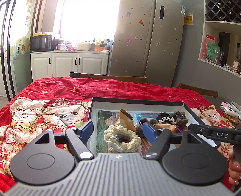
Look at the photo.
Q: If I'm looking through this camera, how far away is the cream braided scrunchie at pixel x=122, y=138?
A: Roughly 20.7 centimeters from the viewpoint.
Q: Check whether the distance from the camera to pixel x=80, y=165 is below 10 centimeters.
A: Yes
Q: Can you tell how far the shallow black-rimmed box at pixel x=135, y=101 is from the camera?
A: 33.5 centimeters, roughly.
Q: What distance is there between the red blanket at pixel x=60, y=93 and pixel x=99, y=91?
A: It comes to 14.9 centimeters.
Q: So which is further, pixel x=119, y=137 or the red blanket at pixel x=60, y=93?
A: Looks like the red blanket at pixel x=60, y=93.
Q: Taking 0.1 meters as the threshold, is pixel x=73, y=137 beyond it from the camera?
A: No
